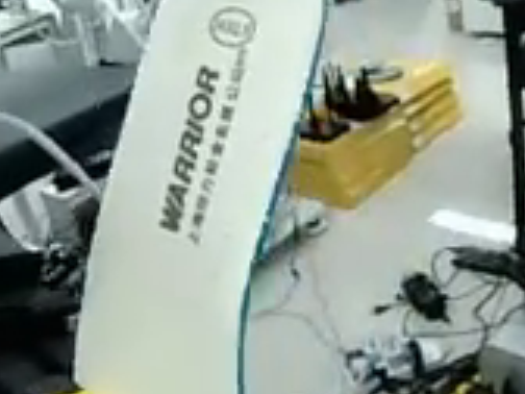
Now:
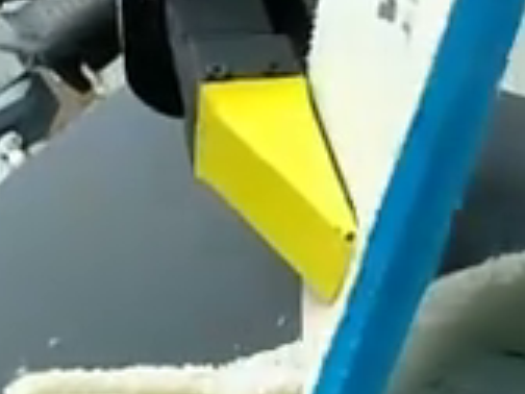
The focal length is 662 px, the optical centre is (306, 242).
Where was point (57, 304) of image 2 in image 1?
out of view
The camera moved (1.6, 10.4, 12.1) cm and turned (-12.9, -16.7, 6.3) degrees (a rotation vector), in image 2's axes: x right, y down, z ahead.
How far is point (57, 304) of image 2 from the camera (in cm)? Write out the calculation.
Same point in image 1: out of view, so can't triangulate
Depth by eye ≈ 35.5 cm
